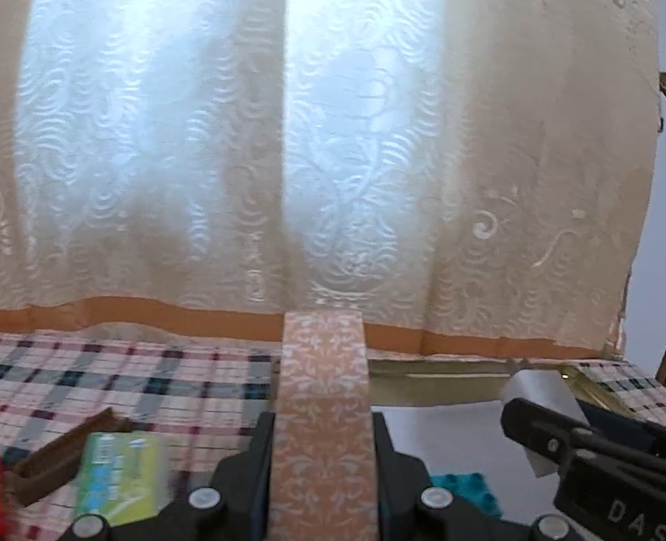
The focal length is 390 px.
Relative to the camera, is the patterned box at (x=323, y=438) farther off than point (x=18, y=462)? no
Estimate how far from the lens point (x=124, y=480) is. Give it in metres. about 0.159 metres
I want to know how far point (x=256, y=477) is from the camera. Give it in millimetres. about 80 millimetres
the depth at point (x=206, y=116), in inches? about 12.0 inches
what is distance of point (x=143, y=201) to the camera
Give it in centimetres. about 34.5 centimetres
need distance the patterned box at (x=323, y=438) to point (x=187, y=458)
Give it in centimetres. about 17.8 centimetres
